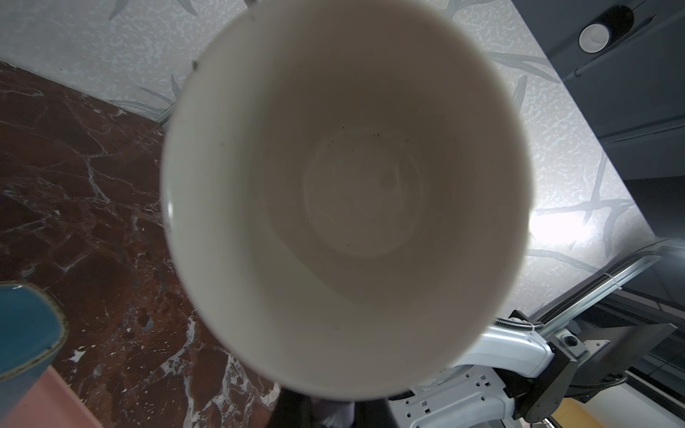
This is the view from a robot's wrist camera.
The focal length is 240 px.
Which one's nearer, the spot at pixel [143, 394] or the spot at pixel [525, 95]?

the spot at pixel [143, 394]

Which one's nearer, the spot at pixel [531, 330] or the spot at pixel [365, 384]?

the spot at pixel [365, 384]

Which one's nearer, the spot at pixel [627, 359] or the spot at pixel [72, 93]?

the spot at pixel [72, 93]

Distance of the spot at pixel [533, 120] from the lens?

about 65.1 centimetres

